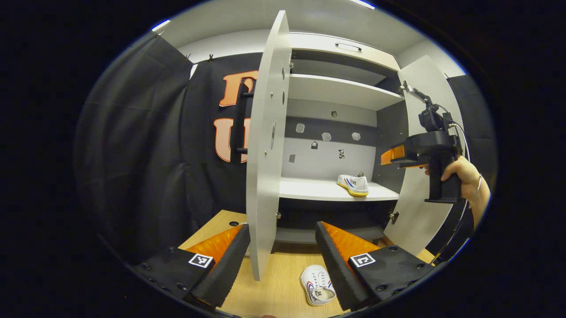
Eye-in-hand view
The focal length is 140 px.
Prompt: Has pixel [374, 203] got more than 900 millimeters of space between it and the camera? True or false?
Response: False

Prompt: Along the viewing direction, how far away is the shoe cabinet seen at [336, 92]? A rough figure will do.
Response: 495 millimeters

Prompt: Quick one: pixel [245, 228] or pixel [369, 129], which is farther out from the camera?
Response: Pixel [369, 129]

